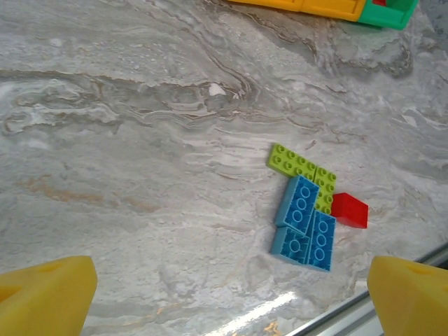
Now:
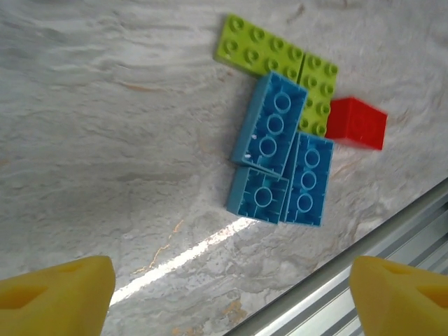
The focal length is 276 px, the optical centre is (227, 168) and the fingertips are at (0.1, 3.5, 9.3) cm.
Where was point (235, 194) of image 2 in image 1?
[276, 244]
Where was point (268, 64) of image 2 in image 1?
[296, 171]
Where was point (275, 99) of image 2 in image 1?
[301, 190]
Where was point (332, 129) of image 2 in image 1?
[334, 211]
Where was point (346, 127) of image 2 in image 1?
[343, 210]
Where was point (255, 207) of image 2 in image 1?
[289, 252]
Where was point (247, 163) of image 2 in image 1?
[286, 224]
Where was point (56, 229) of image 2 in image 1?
[176, 250]
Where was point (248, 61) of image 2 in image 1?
[286, 168]
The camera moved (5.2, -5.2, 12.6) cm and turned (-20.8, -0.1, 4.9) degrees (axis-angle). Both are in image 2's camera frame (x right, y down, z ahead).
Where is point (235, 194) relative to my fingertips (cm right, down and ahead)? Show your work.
Match in image 1: (276, 244)
Lens distortion: small
Without the rotation = (276, 244) rotated by (20.8, 0.1, -4.9) degrees = (277, 138)
Disparity in y = 138 - 194 = -56 px
Pixels from centre = 138 - 168 = -30 px
Depth = (focal length × move down - pixels from centre × move ahead) / disparity = (276 × (-5.2) - (-30) × 12.6) / (-56) = (-1435.2 - (-378)) / (-56) = -1057.2 / (-56) = 18.9 cm
Right of the camera = (x - centre x) × depth / focal length = (235 - 227) × 18.9 / 276 = 0.5 cm
Down from the camera = (y - centre y) × depth / focal length = (194 - 168) × 18.9 / 276 = 1.8 cm
From the fingertips = (right, down, depth) - fingertips = (0.5, 1.8, 18.9) - (0.1, 3.5, 9.3) = (0.4, -1.7, 9.6) cm
Between the fingers? no
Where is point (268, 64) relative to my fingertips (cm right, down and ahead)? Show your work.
Match in image 1: (296, 171)
Lens distortion: small
Without the rotation = (296, 171) rotated by (20.8, 0.1, -4.9) degrees = (297, 60)
Disparity in x = 297 - 268 = 29 px
Pixels from centre = 297 - 227 = 70 px
Depth = (focal length × move right - pixels from centre × move ahead) / disparity = (276 × 5.2 - 70 × 12.6) / 29 = (1435.2 - 882) / 29 = 553.2 / 29 = 19.1 cm
Right of the camera = (x - centre x) × depth / focal length = (268 - 227) × 19.1 / 276 = 2.8 cm
Down from the camera = (y - centre y) × depth / focal length = (64 - 168) × 19.1 / 276 = -7.2 cm
From the fingertips = (right, down, depth) - fingertips = (2.8, -7.2, 19.1) - (0.1, 3.5, 9.3) = (2.7, -10.7, 9.8) cm
Between the fingers? no
